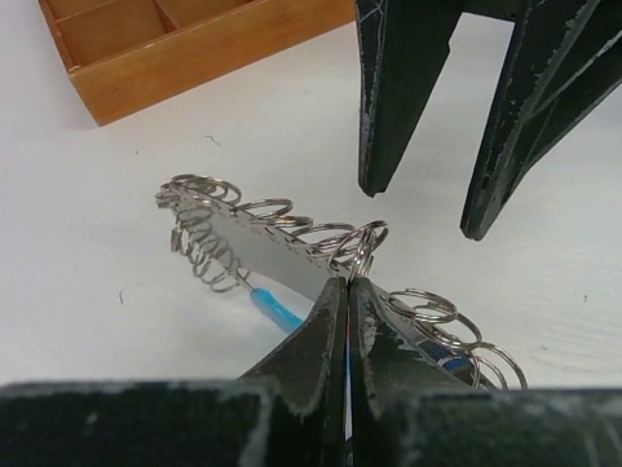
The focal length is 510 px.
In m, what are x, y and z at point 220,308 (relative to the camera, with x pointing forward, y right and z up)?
(0.296, -0.051, -0.043)

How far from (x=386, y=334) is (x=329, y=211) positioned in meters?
0.231

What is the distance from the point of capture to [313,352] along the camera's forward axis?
9.0 cm

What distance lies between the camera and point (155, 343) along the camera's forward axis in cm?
29.0

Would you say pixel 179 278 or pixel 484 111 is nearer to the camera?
pixel 179 278

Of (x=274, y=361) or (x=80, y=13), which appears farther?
(x=80, y=13)

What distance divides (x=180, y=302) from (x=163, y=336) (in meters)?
0.022

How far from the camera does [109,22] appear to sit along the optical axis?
1.452 feet

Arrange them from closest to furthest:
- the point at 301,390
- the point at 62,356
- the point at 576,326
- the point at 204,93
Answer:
the point at 301,390, the point at 576,326, the point at 62,356, the point at 204,93

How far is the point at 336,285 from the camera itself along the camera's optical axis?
0.136m

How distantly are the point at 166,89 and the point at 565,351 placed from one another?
0.347 meters

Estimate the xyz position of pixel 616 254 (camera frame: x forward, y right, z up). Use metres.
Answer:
(0.275, 0.175, -0.012)

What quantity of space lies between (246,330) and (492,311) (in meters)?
0.135

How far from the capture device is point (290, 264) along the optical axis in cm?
17.2

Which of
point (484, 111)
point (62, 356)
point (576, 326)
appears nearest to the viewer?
point (576, 326)

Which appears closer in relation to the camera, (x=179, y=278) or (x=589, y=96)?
(x=589, y=96)

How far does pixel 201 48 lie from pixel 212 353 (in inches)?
9.78

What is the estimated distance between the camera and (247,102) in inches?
15.94

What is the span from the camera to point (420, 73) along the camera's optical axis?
16.3 centimetres

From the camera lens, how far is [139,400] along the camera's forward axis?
0.034 meters

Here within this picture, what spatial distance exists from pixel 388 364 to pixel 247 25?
381mm

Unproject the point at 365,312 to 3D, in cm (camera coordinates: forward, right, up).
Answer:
(11.1, 1.2, -1.7)

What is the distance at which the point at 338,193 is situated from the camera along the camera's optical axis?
0.334 meters
